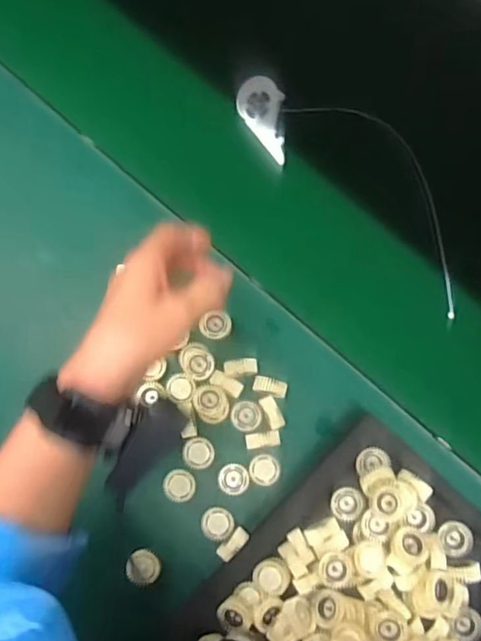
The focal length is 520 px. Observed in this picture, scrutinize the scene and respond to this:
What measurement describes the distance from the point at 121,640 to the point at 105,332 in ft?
1.077

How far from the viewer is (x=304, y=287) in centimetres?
54.6

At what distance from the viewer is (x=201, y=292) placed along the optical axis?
32.6 centimetres

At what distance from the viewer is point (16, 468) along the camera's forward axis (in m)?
0.277

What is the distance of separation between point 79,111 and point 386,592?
81.4 centimetres

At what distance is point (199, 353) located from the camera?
0.471 metres

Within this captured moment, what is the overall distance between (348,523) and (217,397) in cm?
16.1

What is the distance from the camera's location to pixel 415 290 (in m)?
0.525

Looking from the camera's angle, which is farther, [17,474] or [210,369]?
[210,369]

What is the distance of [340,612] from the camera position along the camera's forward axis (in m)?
0.401

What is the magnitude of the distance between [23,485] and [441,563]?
1.112 ft

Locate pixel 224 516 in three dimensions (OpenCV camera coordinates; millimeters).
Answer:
(-15, 175, 445)

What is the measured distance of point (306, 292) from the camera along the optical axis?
0.546m

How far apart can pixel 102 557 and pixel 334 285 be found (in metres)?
0.353

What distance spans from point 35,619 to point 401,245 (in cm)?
46.2

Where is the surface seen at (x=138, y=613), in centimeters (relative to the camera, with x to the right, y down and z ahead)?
(-9.7, 27.6, 45.9)

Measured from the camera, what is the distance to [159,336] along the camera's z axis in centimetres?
30.4

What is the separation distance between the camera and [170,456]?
0.495m

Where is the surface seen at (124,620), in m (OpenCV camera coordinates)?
(-0.109, 0.280, 0.453)

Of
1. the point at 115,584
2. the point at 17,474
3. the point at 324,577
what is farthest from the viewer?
the point at 115,584

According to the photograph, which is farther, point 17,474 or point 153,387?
point 153,387

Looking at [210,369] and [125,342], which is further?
[210,369]

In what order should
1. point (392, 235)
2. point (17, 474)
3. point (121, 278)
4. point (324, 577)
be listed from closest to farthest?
point (17, 474), point (121, 278), point (324, 577), point (392, 235)
